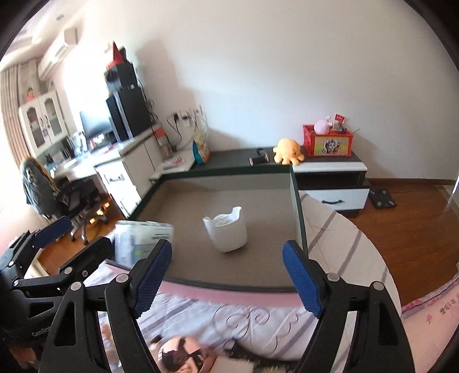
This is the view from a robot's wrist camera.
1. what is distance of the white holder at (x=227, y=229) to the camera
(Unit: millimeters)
229mm
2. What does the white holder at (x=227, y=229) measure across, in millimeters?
51mm
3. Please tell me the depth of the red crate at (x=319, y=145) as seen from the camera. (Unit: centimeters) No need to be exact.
100cm
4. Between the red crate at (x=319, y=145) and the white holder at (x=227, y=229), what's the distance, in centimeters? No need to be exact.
104cm
